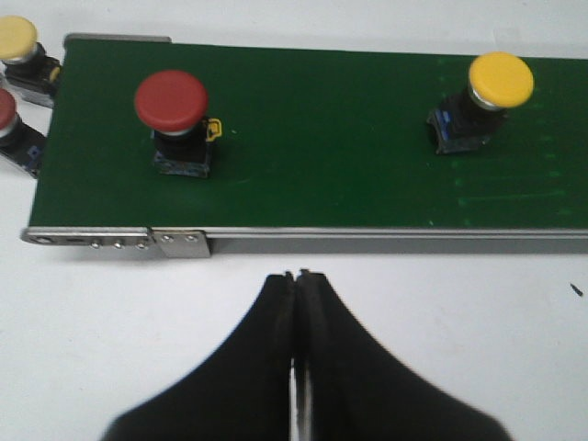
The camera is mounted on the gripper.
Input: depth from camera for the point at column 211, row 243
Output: 360 millimetres.
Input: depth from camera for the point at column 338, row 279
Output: 360 millimetres.
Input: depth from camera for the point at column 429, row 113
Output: 337 millimetres.
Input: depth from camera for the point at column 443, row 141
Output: 309 millimetres.
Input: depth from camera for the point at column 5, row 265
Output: 340 millimetres.
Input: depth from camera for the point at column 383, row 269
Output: 366 millimetres.
